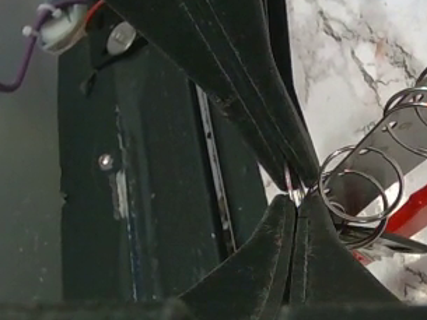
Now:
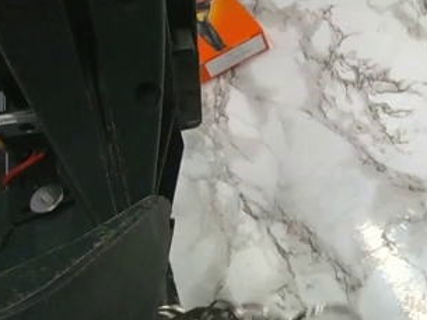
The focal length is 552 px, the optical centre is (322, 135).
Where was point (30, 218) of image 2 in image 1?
[109, 61]
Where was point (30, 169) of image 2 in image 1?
[103, 9]
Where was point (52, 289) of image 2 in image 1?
on the gripper
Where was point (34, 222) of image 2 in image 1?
[113, 65]
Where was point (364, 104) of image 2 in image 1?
out of view
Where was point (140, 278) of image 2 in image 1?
on the gripper
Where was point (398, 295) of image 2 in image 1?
out of view
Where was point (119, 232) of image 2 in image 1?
on the gripper
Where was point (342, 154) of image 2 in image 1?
out of view
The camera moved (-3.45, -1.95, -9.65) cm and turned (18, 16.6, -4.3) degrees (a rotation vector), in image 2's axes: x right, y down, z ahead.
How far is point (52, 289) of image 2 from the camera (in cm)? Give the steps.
Same point in image 1: it moves with the camera, so can't triangulate
Depth: about 8.5 cm
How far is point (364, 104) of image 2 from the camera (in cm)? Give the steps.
Same point in image 1: out of view, so can't triangulate
Depth: about 46.2 cm
